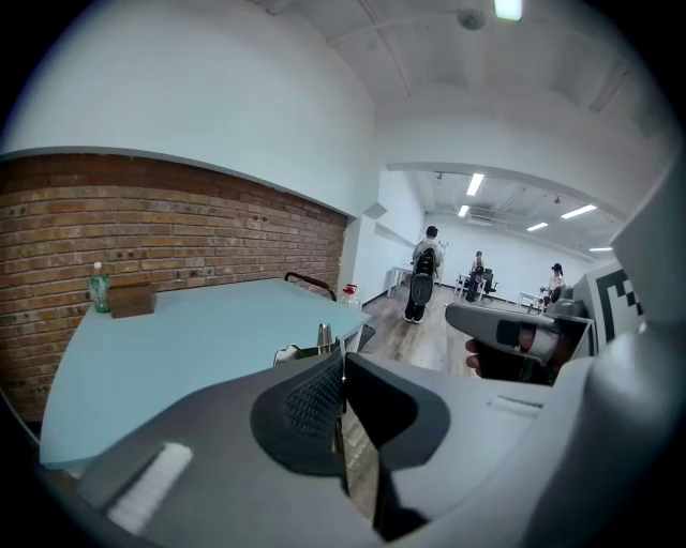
Q: If I'm looking through this camera, how far away is the person at x=423, y=279, in m? No need to be exact.
A: Maybe 2.2 m.
Q: In three-dimensional space, how far apart are the person at x=423, y=279 and point x=379, y=240, in m? No need to be exact.
A: 1.1 m or so.
Q: Compare point x=481, y=245 with point x=393, y=300: which one is closer to the camera?
A: That's point x=393, y=300.
Q: What is the depth value of point x=379, y=240, in m? No need to be exact.
A: 2.8 m.
Q: Tell me how far into the scene point x=358, y=325 sits, measured from the camera. In m, please. No need to be exact.
A: Estimated at 0.7 m.
Q: Which is more close to camera, point x=385, y=164 or point x=213, y=186?
A: Point x=213, y=186 is in front.
Q: Estimate how far from the lens point x=262, y=188 is. In m, please. No need to be exact.
A: Depth: 0.9 m.
Q: Please compute the straight-line distance between point x=213, y=186 and point x=481, y=245. In m, please. No need to be exact.
A: approx 7.1 m
